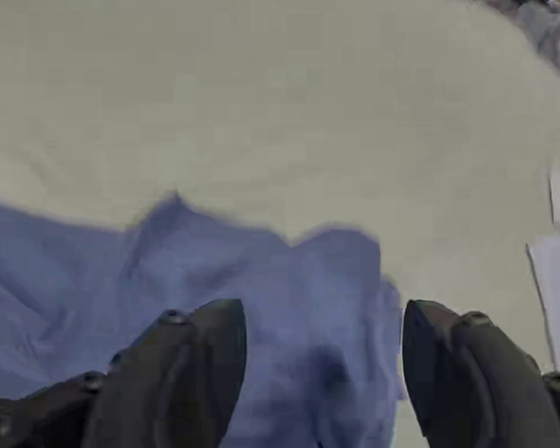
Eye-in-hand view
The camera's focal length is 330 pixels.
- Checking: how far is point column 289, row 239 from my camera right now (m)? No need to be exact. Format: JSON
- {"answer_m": 0.24}
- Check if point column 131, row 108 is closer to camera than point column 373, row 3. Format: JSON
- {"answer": true}
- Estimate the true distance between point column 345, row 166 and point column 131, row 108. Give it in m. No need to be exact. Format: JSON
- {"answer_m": 0.21}
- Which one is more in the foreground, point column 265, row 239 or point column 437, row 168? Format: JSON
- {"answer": "point column 265, row 239"}
